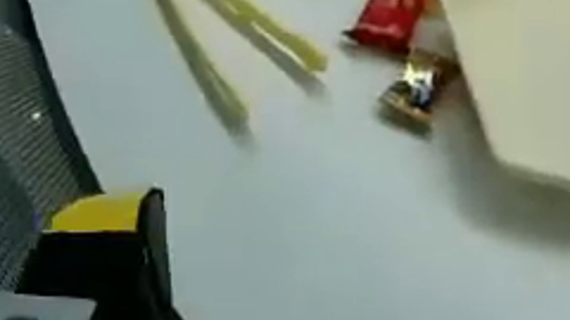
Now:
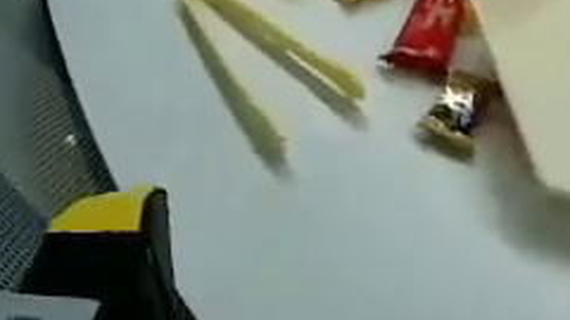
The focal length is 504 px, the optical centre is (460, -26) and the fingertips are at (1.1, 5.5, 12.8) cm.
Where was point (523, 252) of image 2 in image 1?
[480, 230]
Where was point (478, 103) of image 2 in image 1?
[438, 81]
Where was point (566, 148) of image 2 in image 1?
[523, 127]
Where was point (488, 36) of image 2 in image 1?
[449, 17]
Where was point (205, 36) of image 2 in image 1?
[173, 7]
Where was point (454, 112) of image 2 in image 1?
[414, 89]
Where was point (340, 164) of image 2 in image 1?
[302, 136]
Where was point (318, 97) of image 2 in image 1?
[282, 70]
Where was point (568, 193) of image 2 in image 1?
[525, 171]
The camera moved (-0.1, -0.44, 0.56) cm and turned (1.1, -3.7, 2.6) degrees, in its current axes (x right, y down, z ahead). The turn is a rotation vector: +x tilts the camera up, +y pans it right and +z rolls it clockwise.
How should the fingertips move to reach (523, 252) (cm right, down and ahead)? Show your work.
Same point in image 1: (480, 230)
Lens distortion: too large to triangulate
Depth ~ 17.6 cm
Right of the camera ~ 2.5 cm
Down from the camera ~ 11.0 cm
Offset = (right, down, depth) - fingertips = (2.5, 11.0, 17.6) - (1.1, 5.5, 12.8) = (1.4, 5.5, 4.8) cm
If I closed now, would that point be between the fingertips? no
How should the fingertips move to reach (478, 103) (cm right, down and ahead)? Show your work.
Same point in image 1: (438, 81)
Lens distortion: small
Without the rotation = (438, 81) rotated by (-1.1, 3.7, -2.6) degrees = (476, 91)
Disparity in y = 91 - 103 = -12 px
Pixels from centre = 91 - (-26) = 117 px
Depth = (focal length * move down - pixels from centre * move ahead) / disparity = (504 * (-0.44) - 117 * 0.56) / (-12) = (-221.76 - 65.52) / (-12) = -287.28 / (-12) = 23.9 cm
Right of the camera ~ 0.9 cm
Down from the camera ~ 6.3 cm
Offset = (right, down, depth) - fingertips = (0.9, 6.3, 23.9) - (1.1, 5.5, 12.8) = (-0.2, 0.8, 11.1) cm
If I closed now, would that point be between the fingertips? no
